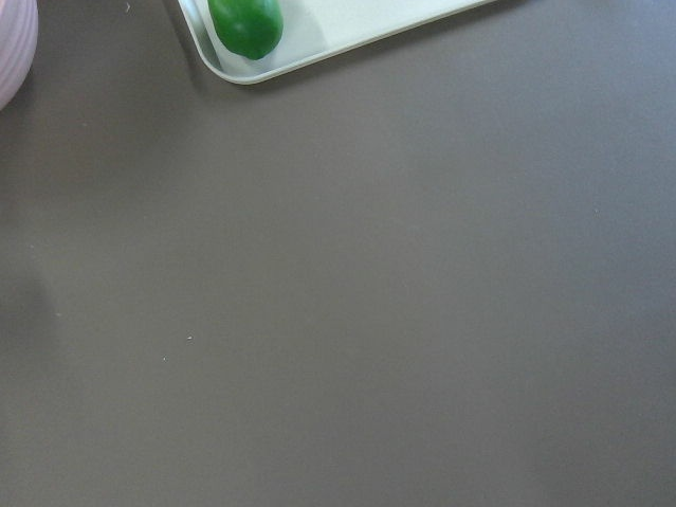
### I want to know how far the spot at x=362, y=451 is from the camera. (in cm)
Around 33 centimeters

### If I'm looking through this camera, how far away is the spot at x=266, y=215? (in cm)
Around 36 centimeters

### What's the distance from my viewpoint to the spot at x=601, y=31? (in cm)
Around 40 centimeters

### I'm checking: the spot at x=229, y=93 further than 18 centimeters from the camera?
Yes

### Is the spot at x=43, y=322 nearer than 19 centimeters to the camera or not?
No

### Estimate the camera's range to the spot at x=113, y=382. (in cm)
Around 33 centimeters

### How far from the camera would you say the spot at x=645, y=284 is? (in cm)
Around 37 centimeters

